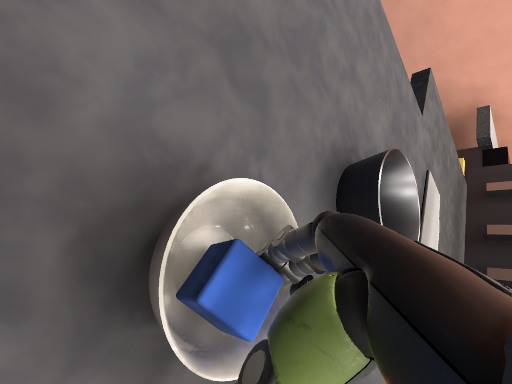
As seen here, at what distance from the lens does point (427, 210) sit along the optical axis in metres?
0.634

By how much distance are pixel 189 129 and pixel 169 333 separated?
0.460 feet

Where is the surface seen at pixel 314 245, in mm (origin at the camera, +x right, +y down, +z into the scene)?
(30, 27, 144)

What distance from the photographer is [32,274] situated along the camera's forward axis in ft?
0.465

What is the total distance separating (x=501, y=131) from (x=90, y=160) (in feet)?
12.752

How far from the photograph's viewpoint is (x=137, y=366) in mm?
174

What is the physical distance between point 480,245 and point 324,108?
1.024 meters

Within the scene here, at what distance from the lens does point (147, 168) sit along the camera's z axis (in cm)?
18.9

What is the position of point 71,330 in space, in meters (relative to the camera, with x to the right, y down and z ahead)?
(-0.099, 0.074, 0.151)

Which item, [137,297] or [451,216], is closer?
[137,297]

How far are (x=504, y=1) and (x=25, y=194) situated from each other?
10.583 ft

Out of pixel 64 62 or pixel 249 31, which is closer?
pixel 64 62

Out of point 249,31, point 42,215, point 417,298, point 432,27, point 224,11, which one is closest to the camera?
point 417,298

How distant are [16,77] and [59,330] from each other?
0.132 metres

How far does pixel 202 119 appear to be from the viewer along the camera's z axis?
0.224 m

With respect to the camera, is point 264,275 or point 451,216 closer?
point 264,275

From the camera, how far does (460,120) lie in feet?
9.929

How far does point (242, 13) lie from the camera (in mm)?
268

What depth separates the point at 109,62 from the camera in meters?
0.177

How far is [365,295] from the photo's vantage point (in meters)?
0.079

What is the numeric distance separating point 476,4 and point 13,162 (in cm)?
319.3

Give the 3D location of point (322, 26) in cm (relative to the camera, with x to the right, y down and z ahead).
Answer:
(8.9, -22.1, 37.8)

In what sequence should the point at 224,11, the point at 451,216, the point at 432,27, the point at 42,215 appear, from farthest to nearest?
1. the point at 432,27
2. the point at 451,216
3. the point at 224,11
4. the point at 42,215
